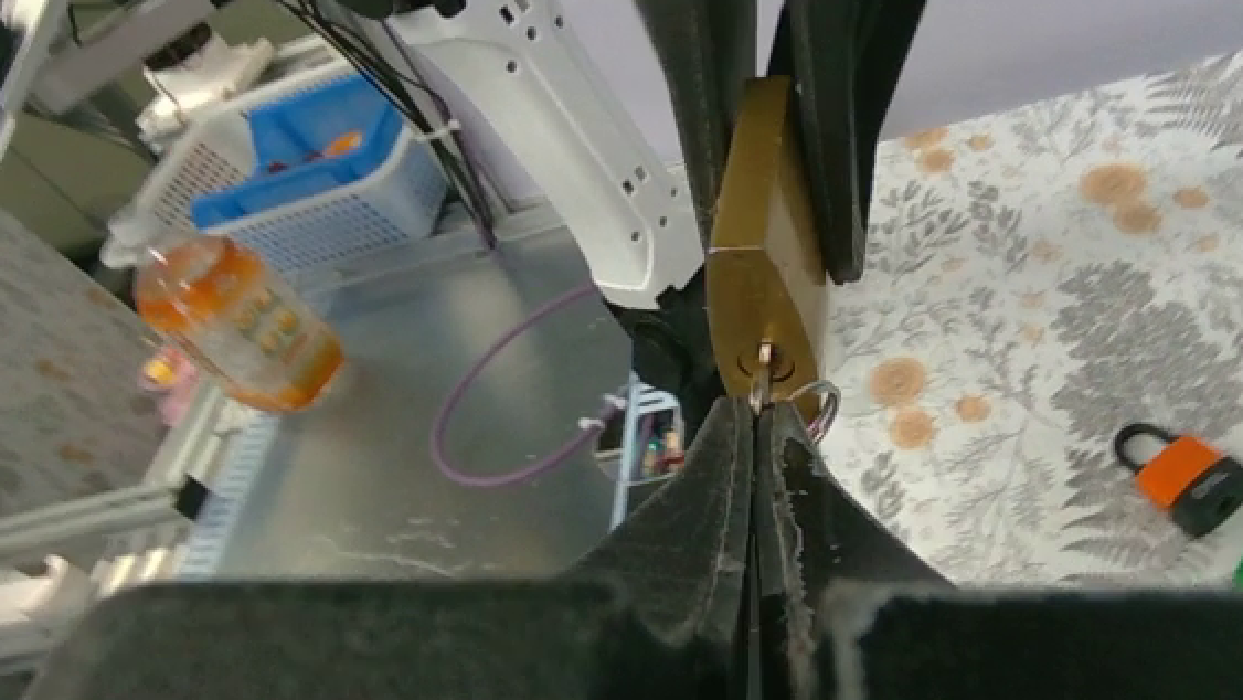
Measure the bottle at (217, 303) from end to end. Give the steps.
Real span: about 19.1 cm
Endpoints: (131, 226), (321, 395)
Span in the image = sqrt((321 - 131)^2 + (395 - 226)^2) = 254 px
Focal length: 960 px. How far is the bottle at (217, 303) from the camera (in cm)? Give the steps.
Distance = focal length * real span / span in the image = 960 * 19.1 / 254 = 72.2 cm
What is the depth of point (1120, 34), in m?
0.79
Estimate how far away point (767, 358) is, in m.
0.16
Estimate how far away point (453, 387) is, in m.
0.77
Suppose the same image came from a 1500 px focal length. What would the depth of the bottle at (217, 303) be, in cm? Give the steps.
Distance = focal length * real span / span in the image = 1500 * 19.1 / 254 = 112.8 cm
